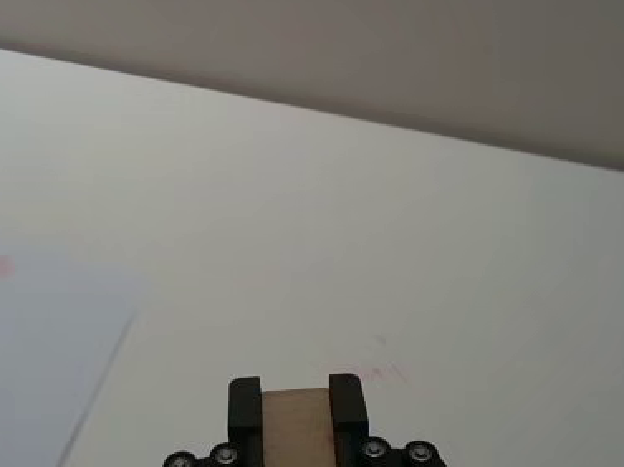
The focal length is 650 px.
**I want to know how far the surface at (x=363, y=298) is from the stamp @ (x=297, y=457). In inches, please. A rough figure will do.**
6 in

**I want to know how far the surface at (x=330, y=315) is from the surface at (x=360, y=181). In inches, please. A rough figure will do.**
4 in

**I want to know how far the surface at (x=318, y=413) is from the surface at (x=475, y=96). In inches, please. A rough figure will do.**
12 in

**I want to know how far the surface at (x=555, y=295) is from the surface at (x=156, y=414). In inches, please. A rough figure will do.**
8 in

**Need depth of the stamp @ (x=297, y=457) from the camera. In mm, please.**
150 mm

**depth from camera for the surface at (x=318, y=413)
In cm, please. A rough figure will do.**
16 cm

